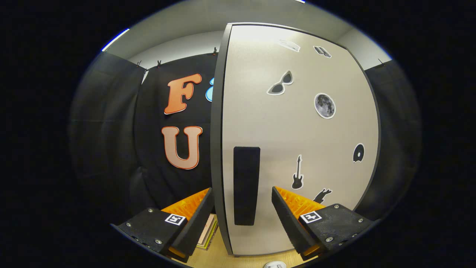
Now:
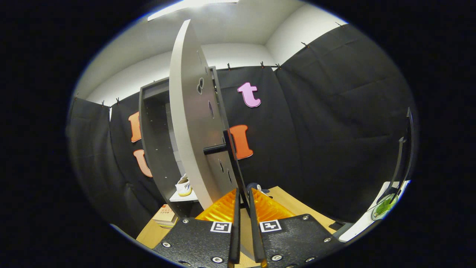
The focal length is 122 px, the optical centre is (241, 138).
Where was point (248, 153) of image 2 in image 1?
hidden
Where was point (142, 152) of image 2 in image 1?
[175, 130]
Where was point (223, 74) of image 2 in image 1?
hidden
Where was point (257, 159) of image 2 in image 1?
hidden
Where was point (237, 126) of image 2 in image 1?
hidden
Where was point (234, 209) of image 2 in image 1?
on the gripper
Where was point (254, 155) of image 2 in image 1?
hidden
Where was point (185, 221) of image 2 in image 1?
on the gripper
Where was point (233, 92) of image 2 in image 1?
hidden
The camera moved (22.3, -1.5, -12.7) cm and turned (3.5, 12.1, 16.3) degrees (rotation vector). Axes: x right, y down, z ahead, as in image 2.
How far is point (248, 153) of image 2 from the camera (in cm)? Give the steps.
Match in image 1: hidden, so can't triangulate
Depth by eye: about 91.8 cm
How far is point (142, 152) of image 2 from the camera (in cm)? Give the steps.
Match in image 1: (175, 130)
Lens distortion: too large to triangulate
Depth by eye: about 76.5 cm
